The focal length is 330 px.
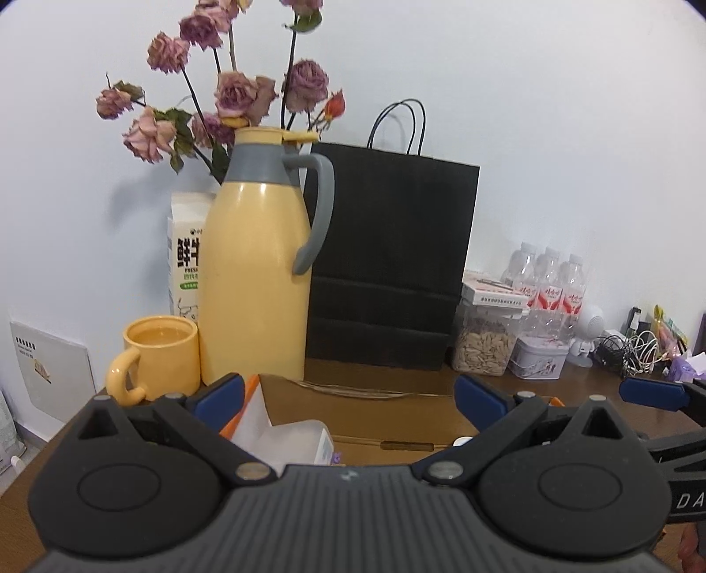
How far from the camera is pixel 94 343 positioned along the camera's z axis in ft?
2.097

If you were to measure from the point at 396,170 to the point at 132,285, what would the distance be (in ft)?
1.905

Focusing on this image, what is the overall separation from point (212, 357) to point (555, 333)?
612mm

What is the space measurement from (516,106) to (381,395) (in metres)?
0.583

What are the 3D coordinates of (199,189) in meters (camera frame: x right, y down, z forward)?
(-0.285, -0.198, 0.555)

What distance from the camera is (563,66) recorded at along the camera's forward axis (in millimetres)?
470

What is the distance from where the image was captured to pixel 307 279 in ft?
1.230

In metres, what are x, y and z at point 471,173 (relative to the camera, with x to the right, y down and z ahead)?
(0.175, -0.176, 0.432)

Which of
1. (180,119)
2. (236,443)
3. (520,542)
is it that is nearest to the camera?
(520,542)

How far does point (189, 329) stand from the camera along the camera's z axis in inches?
14.60

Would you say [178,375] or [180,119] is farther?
[180,119]

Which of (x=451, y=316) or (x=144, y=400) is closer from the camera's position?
(x=144, y=400)

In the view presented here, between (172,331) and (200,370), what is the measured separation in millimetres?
64

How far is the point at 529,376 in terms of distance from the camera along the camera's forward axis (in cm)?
50.0

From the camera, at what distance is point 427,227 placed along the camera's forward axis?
46.5 cm

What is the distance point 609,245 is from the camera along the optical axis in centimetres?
57.7

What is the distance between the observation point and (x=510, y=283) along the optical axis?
56.6 cm
